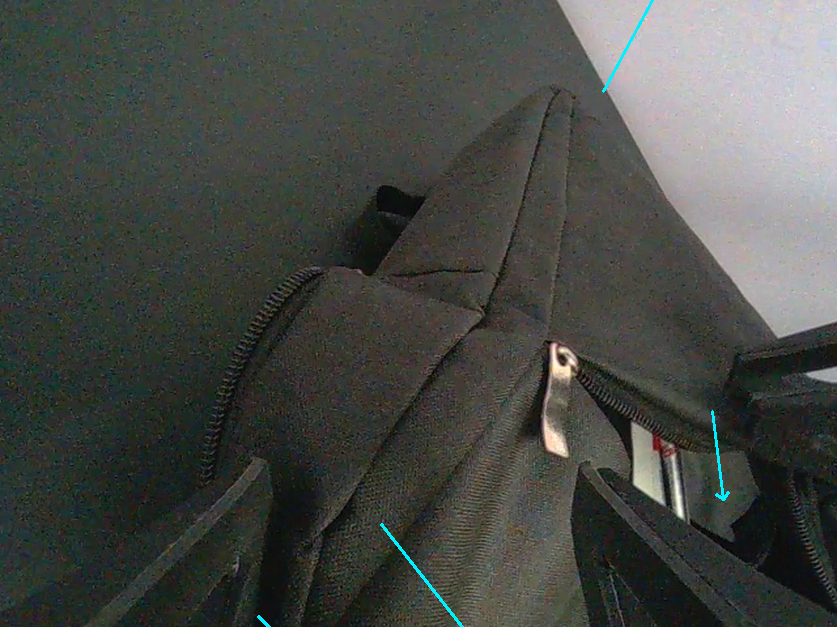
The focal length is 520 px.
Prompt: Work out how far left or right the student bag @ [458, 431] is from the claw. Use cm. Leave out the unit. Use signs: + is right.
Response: 0.8

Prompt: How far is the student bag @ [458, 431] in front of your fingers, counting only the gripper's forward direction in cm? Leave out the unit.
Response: 2.3

